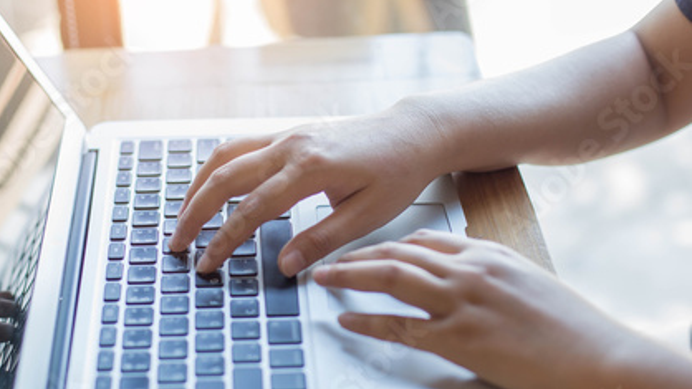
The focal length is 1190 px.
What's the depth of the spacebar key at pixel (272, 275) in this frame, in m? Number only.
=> 1.074
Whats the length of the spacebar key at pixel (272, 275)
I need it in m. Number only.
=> 0.085
